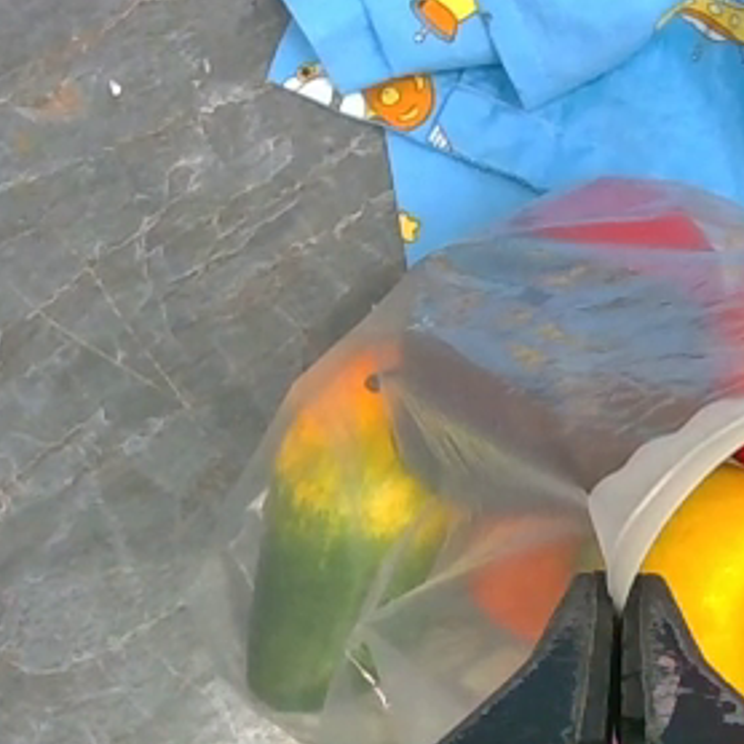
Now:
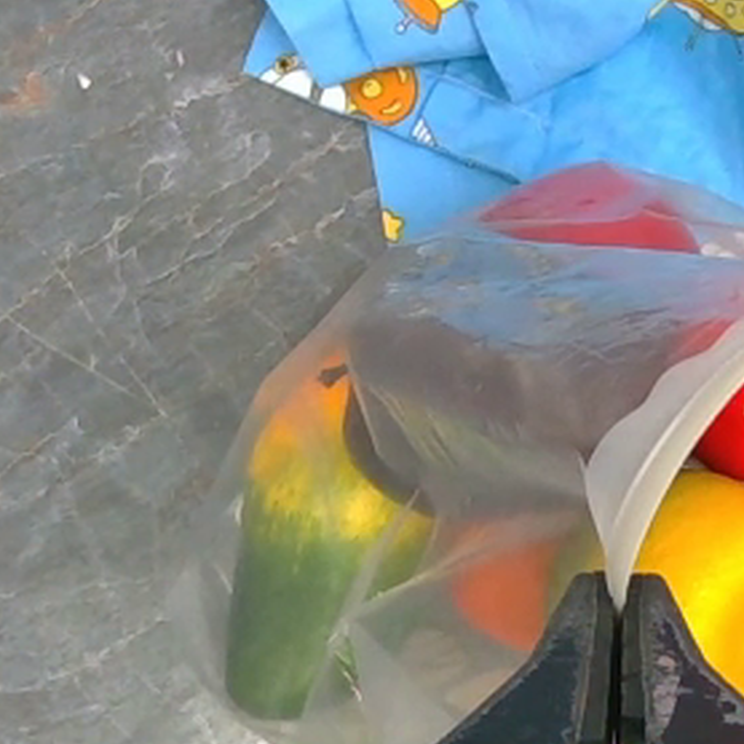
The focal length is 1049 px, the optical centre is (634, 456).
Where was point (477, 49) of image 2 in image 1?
[492, 58]
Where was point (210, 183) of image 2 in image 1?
[234, 185]
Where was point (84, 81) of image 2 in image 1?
[115, 88]
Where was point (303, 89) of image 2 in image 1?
[324, 96]
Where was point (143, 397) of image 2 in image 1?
[167, 390]
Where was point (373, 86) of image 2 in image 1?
[391, 94]
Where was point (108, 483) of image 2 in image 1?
[132, 472]
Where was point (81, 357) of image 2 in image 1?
[108, 351]
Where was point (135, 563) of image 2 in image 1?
[157, 550]
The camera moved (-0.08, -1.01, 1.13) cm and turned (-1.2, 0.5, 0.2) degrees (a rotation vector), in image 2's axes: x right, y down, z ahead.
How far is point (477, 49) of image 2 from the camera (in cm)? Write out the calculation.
Match in image 1: (492, 58)
Lens distortion: small
With the camera's turn undone = (492, 58) rotated by (1.2, -0.5, -0.2) degrees = (480, 33)
Disparity in y = 33 - 49 = -16 px
Pixels from centre = 33 - 456 = -423 px
Depth = (focal length * move down - pixels from centre * move ahead) / disparity = (1049 * (-1.01) - (-423) * 1.13) / (-16) = (-1059.49 - (-477.99)) / (-16) = -581.5 / (-16) = 36.3 cm
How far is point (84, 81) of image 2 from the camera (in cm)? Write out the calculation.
Match in image 1: (115, 88)
Lens distortion: too large to triangulate
Estimated depth ~ 36.0 cm
